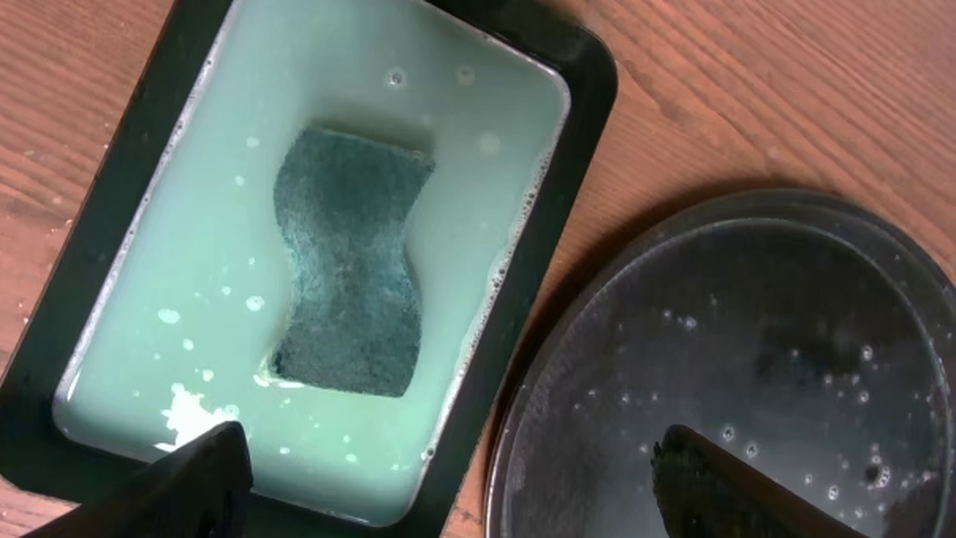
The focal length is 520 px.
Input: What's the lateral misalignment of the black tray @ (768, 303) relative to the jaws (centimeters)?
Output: It comes to 19.5 cm to the right.
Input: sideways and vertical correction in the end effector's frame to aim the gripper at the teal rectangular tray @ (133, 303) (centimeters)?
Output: The sideways and vertical offset from the gripper's axis to the teal rectangular tray @ (133, 303) is 14.4 cm to the left and 4.3 cm down.
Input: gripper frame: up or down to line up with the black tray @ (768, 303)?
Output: In the tool frame, pointing straight at the black tray @ (768, 303) requires the gripper to move down.
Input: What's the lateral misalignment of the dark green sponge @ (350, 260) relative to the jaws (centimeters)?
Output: It comes to 4.5 cm to the left.
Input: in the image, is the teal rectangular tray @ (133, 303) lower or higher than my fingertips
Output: The teal rectangular tray @ (133, 303) is higher in the image.
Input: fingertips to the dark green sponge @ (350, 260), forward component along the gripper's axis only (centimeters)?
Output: That'd be 13.5 cm.
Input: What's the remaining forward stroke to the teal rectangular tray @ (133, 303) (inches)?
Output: The teal rectangular tray @ (133, 303) is 5.1 in ahead.
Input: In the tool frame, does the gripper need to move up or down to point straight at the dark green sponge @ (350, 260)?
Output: To aim directly at the dark green sponge @ (350, 260), the end effector must shift, in its own frame, down.
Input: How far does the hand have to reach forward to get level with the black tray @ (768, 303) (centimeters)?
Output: About 20.3 cm along the axis.
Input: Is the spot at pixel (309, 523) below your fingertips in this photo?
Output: Yes.
